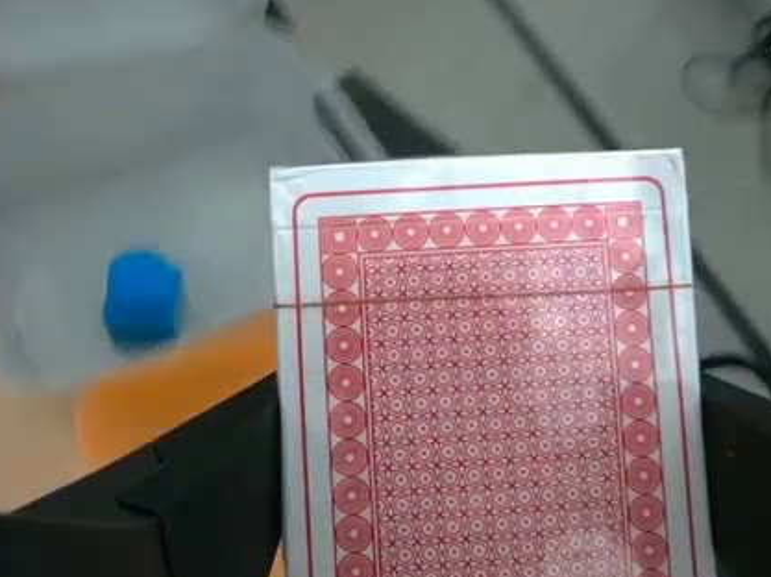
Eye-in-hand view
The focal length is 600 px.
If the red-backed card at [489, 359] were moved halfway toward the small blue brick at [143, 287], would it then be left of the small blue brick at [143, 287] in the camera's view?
no

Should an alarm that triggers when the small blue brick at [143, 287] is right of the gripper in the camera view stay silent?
yes

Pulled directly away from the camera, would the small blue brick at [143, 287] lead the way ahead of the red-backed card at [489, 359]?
yes

